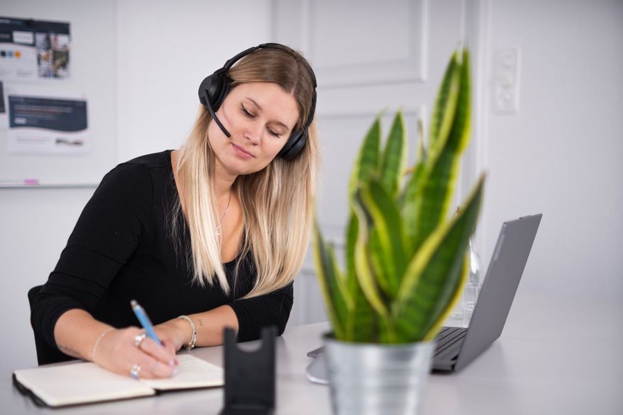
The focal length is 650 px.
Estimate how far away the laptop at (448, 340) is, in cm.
108.7
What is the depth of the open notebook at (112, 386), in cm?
91.9
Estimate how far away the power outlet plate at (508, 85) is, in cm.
239.3
